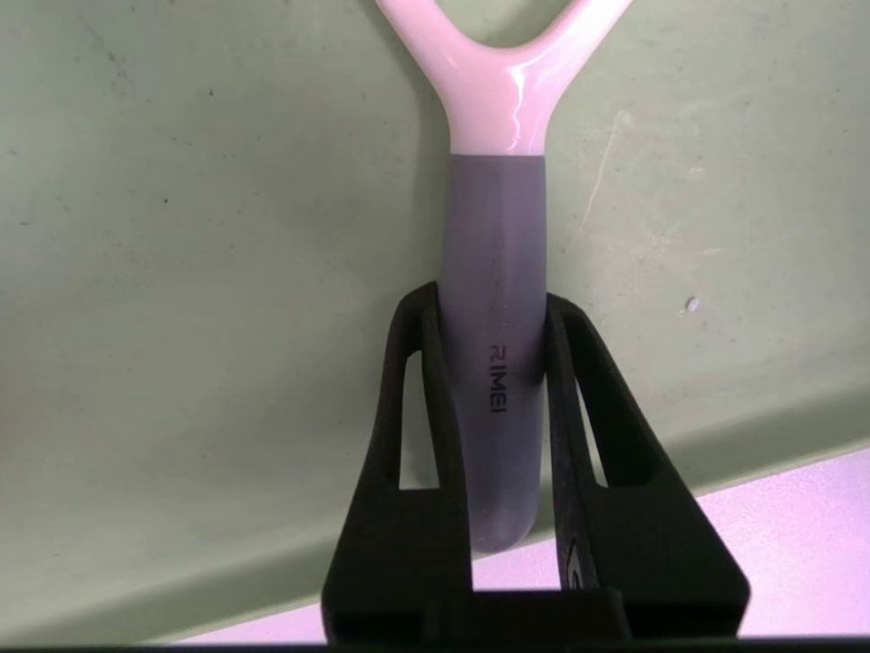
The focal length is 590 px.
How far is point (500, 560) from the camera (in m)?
0.152
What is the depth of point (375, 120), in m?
0.112
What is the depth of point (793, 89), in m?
0.113
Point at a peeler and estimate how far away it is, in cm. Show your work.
Location: (493, 263)
Opposite edges: (504, 49), (504, 550)
Span in the image = 550 − 49 = 501 px
Real span ≈ 9.8 cm
Distance = focal length × real span ÷ span in the image = 590 × 9.8 ÷ 501 = 11.5 cm
